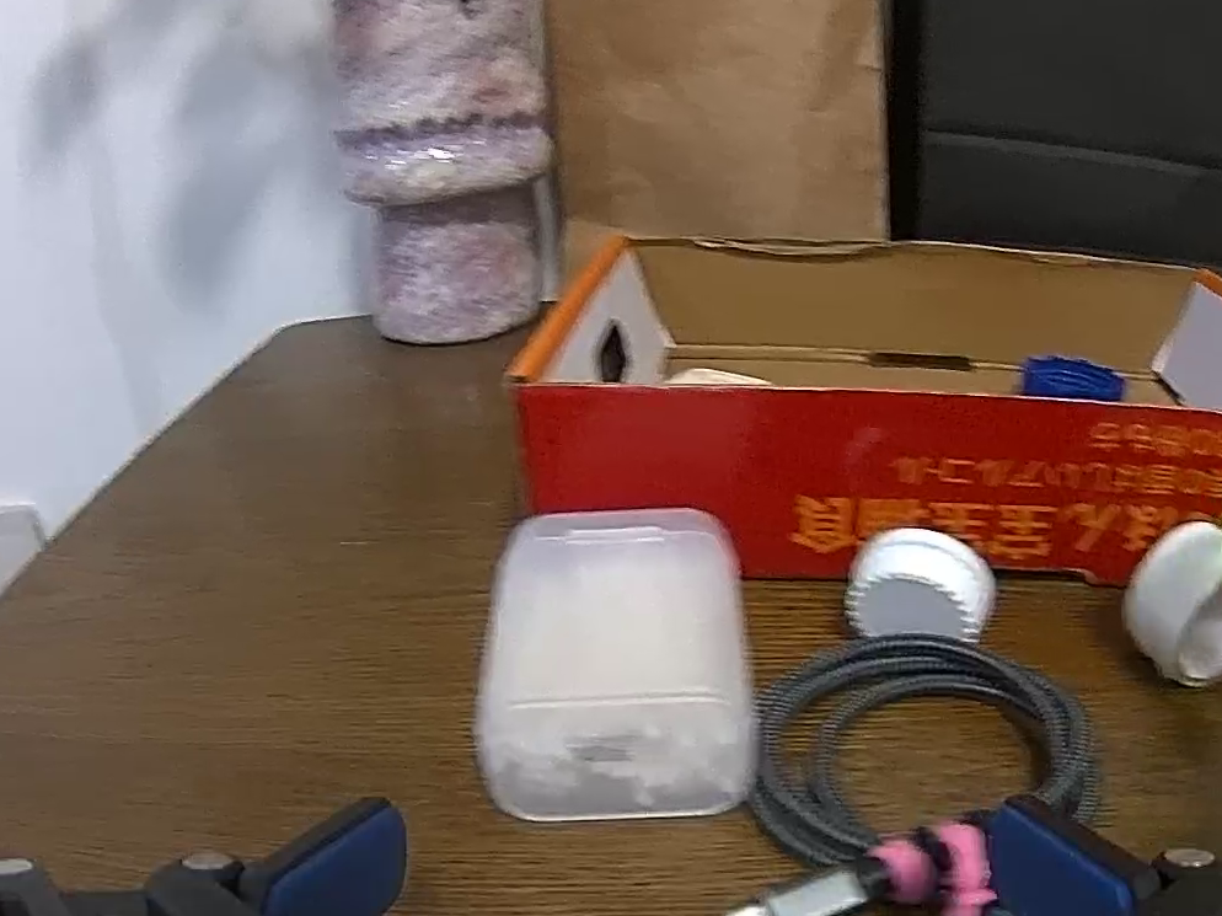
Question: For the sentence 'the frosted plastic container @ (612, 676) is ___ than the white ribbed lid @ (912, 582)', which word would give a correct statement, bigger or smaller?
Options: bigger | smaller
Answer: bigger

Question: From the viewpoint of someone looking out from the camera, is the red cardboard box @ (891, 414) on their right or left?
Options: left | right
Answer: right

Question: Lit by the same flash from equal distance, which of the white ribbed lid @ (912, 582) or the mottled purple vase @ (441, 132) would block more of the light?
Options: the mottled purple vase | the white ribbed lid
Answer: the mottled purple vase

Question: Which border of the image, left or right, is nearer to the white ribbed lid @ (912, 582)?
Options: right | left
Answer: right

